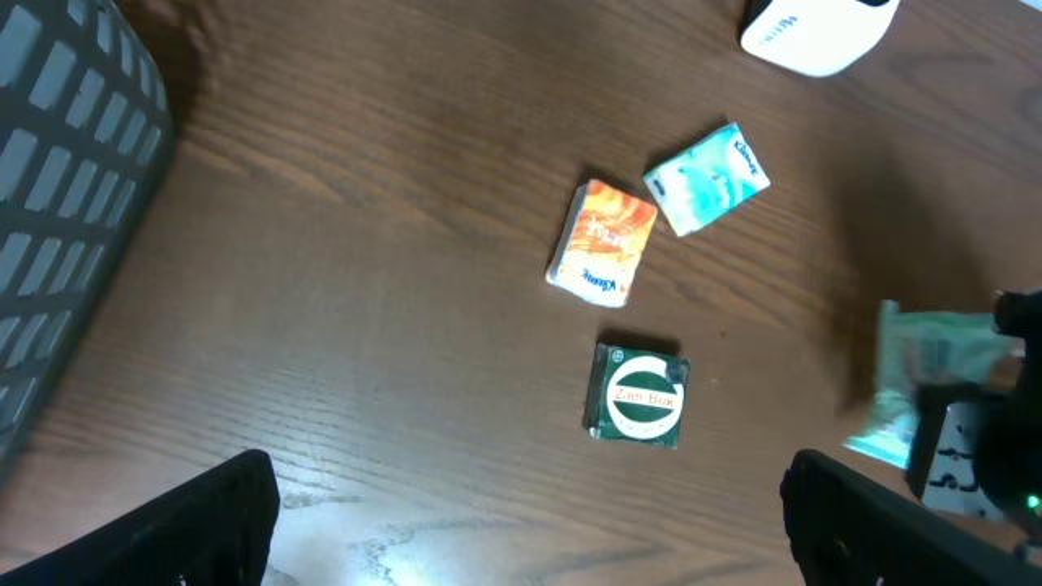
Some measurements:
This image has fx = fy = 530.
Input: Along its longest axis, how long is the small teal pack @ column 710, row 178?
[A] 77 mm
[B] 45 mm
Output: A
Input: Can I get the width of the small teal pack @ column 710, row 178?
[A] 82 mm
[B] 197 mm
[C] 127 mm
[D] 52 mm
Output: D
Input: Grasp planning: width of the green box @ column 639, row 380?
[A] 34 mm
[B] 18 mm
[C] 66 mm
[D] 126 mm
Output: C
